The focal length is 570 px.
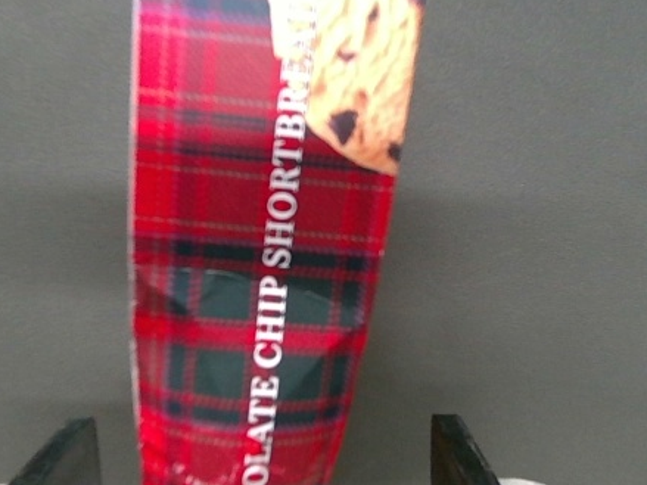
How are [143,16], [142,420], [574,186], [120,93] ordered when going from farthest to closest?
[574,186]
[120,93]
[142,420]
[143,16]

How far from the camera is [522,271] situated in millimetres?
193

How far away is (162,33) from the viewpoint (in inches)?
3.35

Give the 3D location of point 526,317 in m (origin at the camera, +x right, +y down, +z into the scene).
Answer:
(0.069, 0.026, 0.198)

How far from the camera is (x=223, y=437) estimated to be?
10.2 cm

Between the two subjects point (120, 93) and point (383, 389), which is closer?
point (120, 93)

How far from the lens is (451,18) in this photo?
170mm

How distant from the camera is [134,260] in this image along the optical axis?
0.098m

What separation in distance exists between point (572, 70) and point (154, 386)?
153 mm

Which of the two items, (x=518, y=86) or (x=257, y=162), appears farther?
(x=518, y=86)

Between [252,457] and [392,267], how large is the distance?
0.097 m

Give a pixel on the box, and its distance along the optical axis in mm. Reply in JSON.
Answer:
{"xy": [263, 213], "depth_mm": 93}

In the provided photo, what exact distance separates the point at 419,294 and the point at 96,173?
0.360 ft

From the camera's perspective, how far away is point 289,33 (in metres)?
0.085

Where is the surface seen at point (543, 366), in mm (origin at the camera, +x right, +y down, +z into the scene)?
(77, 43, 204)

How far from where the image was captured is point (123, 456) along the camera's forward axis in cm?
19.6

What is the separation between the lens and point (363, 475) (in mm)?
209

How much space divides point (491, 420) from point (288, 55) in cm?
16.6
